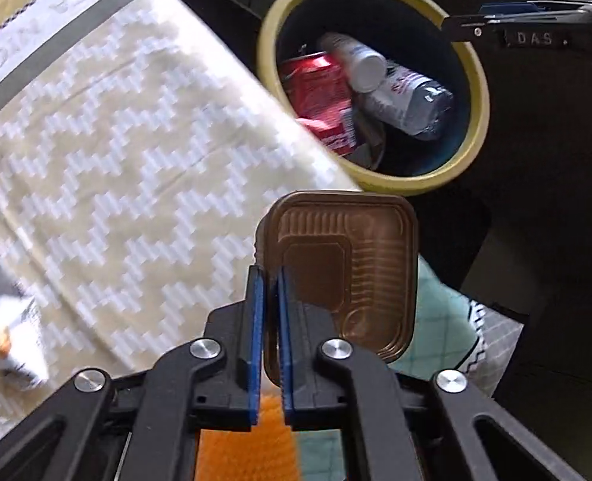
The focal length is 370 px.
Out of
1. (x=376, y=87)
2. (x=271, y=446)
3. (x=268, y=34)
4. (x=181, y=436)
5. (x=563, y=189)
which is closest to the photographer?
(x=181, y=436)

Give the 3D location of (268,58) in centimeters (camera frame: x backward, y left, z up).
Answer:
(-27.2, 2.1, 14.8)

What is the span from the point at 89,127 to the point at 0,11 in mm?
154

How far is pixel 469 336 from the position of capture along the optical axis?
0.24m

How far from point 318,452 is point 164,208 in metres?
0.19

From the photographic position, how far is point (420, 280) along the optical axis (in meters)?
0.24

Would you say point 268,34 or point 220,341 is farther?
point 268,34

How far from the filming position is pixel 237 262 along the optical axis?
214 millimetres

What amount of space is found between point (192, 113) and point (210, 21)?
2.861 feet

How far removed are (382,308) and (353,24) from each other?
0.35 m

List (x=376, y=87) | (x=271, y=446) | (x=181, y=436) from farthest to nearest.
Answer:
1. (x=376, y=87)
2. (x=271, y=446)
3. (x=181, y=436)

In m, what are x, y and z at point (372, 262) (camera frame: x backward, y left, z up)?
(-0.138, -0.029, -0.009)

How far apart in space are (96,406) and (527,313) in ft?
4.55

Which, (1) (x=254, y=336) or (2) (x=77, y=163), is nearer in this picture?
(1) (x=254, y=336)

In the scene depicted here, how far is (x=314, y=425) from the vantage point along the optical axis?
71 mm

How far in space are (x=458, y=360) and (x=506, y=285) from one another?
105.7 centimetres

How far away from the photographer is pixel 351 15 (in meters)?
0.34

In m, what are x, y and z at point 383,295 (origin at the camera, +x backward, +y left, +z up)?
(-0.137, -0.033, -0.021)

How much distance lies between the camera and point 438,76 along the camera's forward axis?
0.36 meters

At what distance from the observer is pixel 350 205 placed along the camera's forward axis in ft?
0.42

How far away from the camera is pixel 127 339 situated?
0.20m

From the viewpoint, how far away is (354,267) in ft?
0.46

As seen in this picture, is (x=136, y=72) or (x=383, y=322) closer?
(x=383, y=322)
